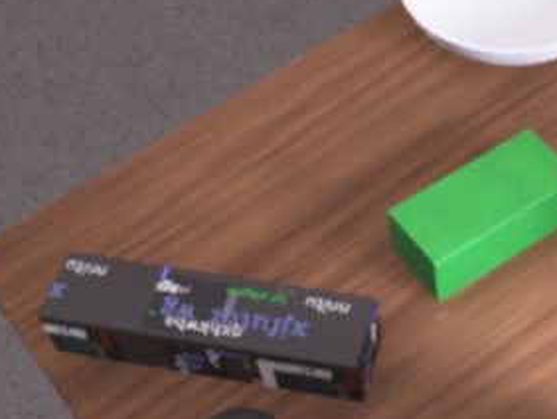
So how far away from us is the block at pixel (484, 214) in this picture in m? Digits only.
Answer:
0.720
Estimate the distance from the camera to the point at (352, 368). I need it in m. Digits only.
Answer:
0.672
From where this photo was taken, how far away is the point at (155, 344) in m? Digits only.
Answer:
0.715
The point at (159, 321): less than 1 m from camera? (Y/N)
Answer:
Y
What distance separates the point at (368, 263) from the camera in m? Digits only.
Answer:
0.760
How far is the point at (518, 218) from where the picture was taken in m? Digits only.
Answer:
0.719
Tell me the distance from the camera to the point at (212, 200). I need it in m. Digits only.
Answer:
0.811
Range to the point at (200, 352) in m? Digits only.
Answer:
0.707
